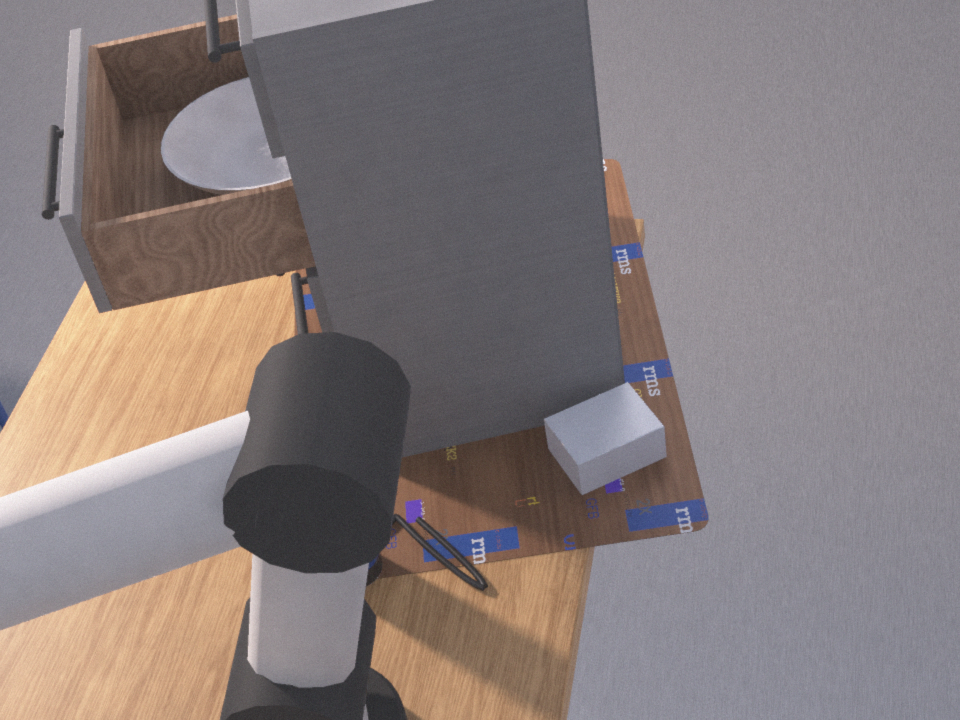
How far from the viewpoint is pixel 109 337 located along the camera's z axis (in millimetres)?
1632

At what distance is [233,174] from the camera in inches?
54.59

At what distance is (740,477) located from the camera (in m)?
2.486

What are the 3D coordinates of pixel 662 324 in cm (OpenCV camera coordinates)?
(34.3, -6.7, 278.3)

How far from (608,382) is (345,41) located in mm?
454

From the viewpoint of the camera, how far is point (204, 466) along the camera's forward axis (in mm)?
919

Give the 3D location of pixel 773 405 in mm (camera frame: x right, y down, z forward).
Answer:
(515, 80, 2595)

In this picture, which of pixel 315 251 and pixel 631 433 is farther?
pixel 631 433

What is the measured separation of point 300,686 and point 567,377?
452 millimetres

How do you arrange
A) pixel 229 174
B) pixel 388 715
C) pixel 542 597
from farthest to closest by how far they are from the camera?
pixel 229 174
pixel 542 597
pixel 388 715

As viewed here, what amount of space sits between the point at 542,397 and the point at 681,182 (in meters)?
1.755

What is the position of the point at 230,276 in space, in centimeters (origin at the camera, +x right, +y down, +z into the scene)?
(-21.5, -7.2, 127.3)

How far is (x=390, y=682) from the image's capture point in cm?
121.5

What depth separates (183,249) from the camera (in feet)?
4.088

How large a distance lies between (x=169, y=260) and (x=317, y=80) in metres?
0.218

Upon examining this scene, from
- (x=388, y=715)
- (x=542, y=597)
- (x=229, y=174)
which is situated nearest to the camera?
(x=388, y=715)

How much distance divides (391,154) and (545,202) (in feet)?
0.475

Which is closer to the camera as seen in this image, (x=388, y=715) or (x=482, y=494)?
(x=388, y=715)

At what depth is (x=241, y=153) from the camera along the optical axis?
141.0 cm

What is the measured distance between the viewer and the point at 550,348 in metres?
1.376

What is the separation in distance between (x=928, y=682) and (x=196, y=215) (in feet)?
4.646

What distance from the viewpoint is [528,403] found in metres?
1.419
